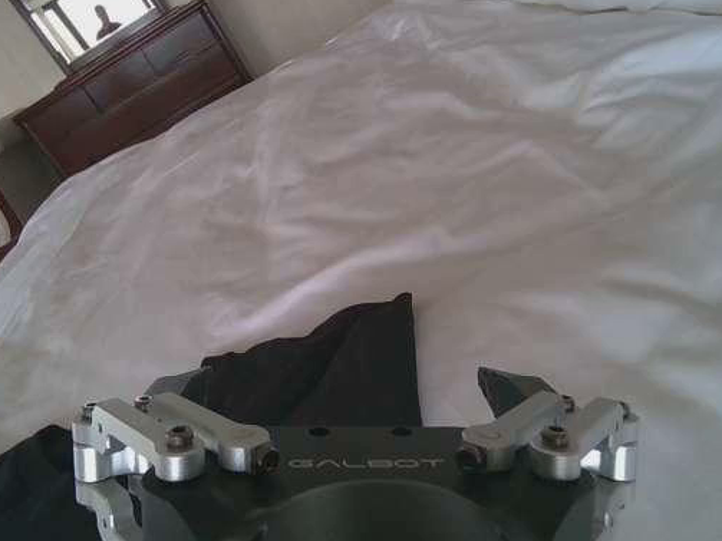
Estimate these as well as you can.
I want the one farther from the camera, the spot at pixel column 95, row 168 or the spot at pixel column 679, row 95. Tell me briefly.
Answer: Farther: the spot at pixel column 95, row 168
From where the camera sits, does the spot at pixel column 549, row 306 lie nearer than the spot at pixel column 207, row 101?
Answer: Yes
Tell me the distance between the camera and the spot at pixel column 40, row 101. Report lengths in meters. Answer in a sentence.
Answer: It's roughly 2.695 m from the lens.
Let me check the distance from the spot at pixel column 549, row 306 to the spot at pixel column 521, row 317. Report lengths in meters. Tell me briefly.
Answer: Looks like 0.015 m.
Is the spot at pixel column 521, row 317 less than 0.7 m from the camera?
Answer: Yes
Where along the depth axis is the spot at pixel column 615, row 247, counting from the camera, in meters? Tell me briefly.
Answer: Somewhere near 0.318 m.
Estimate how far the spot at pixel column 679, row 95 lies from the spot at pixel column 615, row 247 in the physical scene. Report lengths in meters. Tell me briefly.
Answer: Roughly 0.183 m in a straight line.
